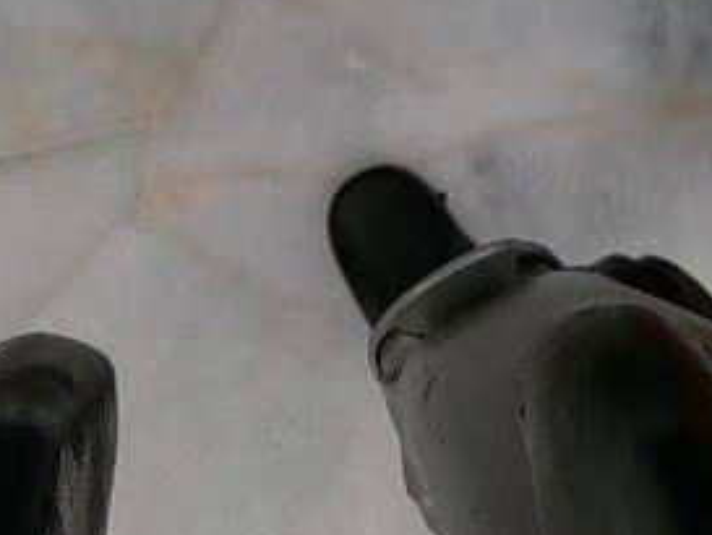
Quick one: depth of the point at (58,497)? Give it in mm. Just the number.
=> 70
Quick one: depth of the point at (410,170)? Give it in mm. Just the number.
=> 622
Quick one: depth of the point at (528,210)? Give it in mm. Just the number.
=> 628
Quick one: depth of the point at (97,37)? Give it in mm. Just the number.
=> 601
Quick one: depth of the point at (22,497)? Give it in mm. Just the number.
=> 66
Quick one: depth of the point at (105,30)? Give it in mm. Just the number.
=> 601
